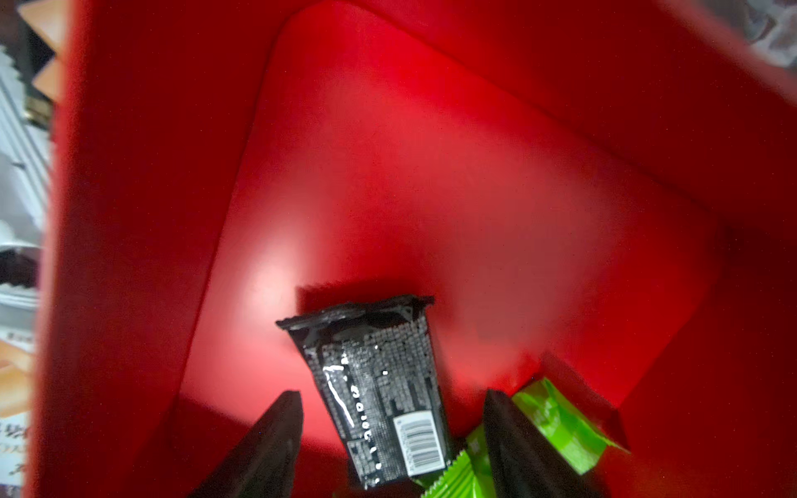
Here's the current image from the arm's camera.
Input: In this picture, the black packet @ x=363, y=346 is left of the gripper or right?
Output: left
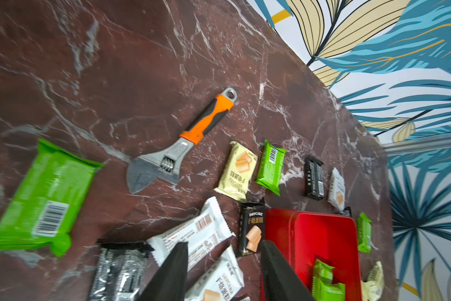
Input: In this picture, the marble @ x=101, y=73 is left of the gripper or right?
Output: left
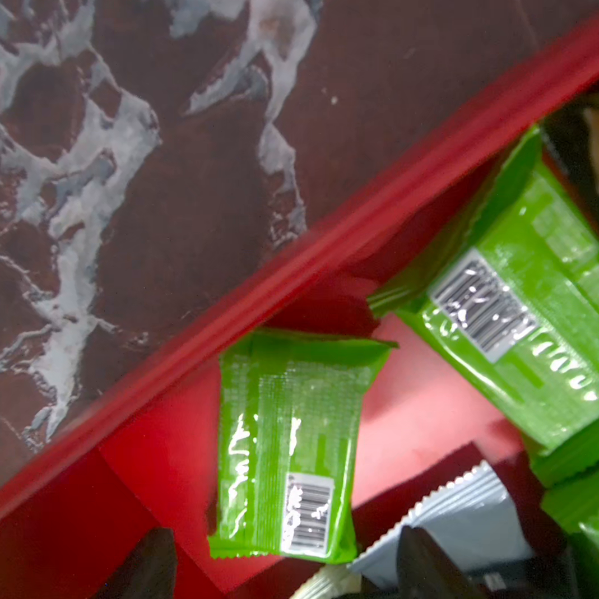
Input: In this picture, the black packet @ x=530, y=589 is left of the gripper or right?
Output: right
